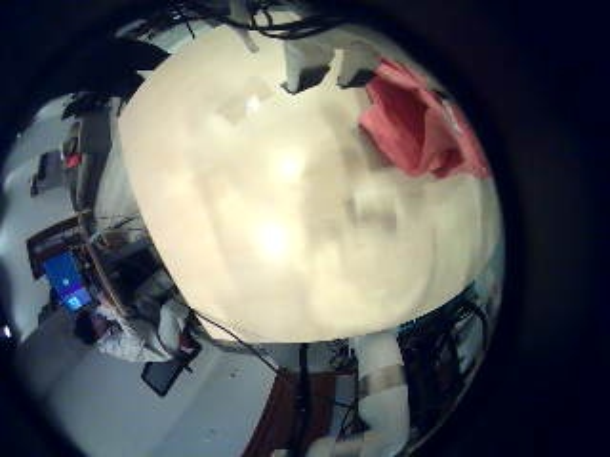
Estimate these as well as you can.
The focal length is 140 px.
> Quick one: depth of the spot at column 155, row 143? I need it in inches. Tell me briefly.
The distance between the lens and the spot at column 155, row 143 is 8.1 inches.
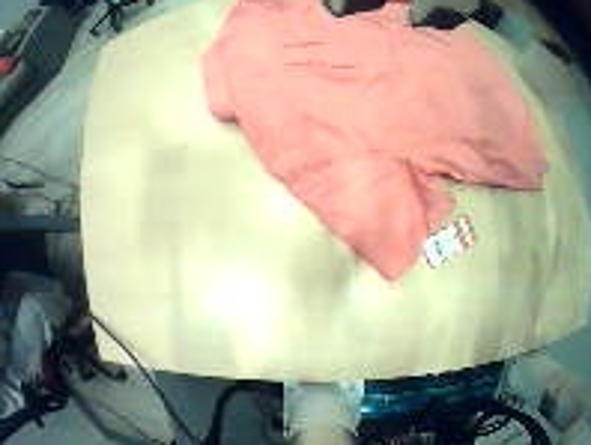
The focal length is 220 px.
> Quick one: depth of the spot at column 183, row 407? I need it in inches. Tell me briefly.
The distance between the lens and the spot at column 183, row 407 is 16.1 inches.
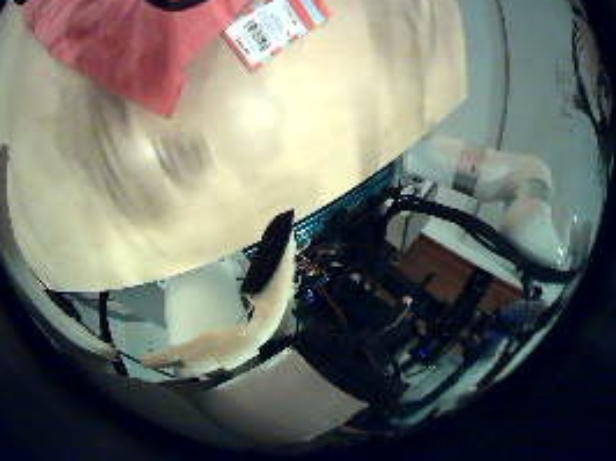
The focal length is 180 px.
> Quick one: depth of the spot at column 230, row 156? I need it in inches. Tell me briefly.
The distance between the lens and the spot at column 230, row 156 is 4.6 inches.
